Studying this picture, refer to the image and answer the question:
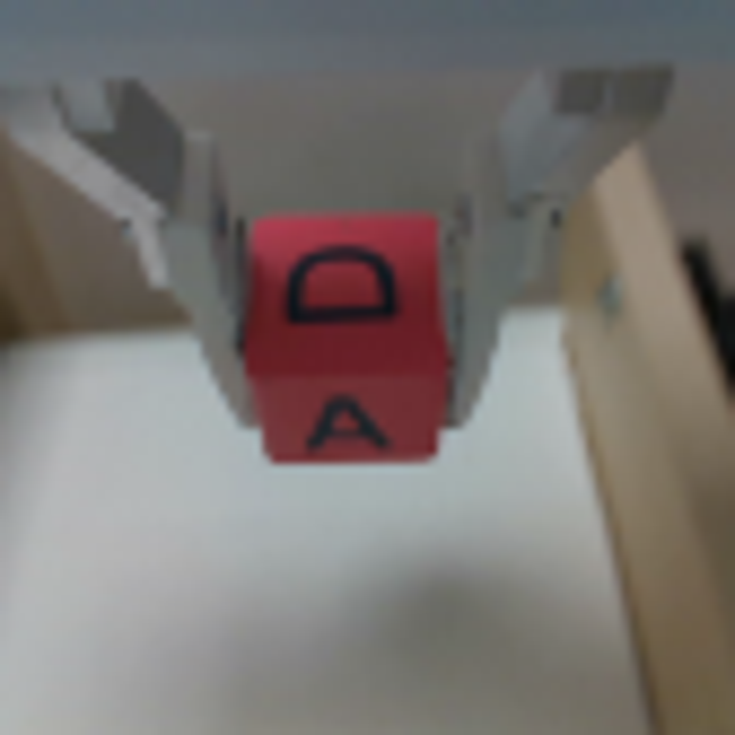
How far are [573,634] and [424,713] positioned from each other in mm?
46

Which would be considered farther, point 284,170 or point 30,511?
point 284,170

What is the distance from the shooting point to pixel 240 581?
0.843ft

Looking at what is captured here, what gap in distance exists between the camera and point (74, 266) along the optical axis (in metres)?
0.384

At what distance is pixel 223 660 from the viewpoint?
0.240 meters

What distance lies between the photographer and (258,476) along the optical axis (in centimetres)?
28.3

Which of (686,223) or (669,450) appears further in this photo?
(686,223)

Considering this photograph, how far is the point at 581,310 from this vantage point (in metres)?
0.293

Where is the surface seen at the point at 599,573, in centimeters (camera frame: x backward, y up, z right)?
(-25.6, -5.7, 6.2)

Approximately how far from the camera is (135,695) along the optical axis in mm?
235

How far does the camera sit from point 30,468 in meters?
0.292

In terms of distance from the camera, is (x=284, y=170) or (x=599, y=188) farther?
(x=284, y=170)

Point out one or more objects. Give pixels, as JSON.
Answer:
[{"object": "pink lettered cube", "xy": [363, 328]}]

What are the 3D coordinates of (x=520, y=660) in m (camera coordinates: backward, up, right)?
(-0.238, -0.075, 0.037)

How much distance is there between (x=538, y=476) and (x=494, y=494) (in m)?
0.015

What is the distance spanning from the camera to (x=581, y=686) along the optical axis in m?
0.234

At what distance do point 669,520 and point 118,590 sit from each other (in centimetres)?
14.9

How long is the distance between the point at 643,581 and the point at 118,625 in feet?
0.454
